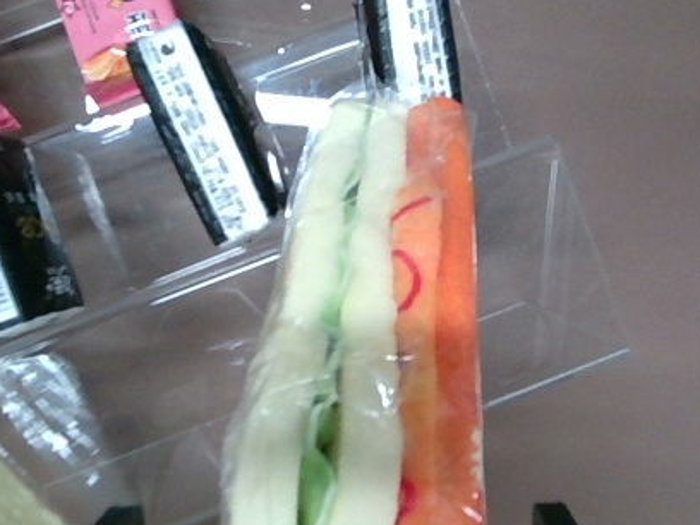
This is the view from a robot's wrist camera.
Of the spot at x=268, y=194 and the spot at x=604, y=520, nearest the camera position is the spot at x=268, y=194.
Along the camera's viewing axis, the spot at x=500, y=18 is 0.37 metres out.
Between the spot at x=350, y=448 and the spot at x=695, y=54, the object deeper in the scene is the spot at x=695, y=54.
